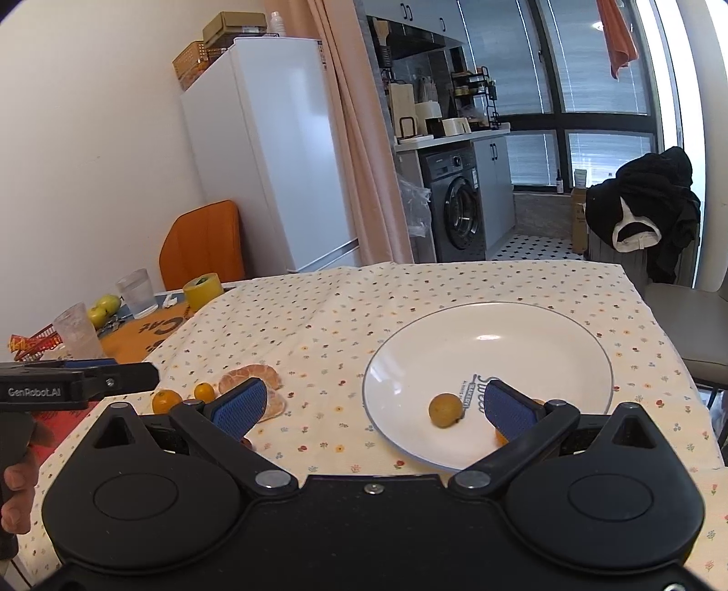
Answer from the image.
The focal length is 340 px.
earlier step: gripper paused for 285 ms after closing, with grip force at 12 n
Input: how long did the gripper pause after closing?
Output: 285 ms
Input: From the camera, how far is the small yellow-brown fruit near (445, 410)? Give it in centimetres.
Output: 24.6 centimetres
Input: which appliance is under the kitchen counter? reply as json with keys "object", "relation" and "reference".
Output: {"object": "washing machine", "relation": "under", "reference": "kitchen counter"}
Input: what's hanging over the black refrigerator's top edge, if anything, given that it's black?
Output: the fridge is white, not black; boxes and a basket sit on top
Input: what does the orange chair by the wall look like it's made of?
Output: plastic or leather-like material
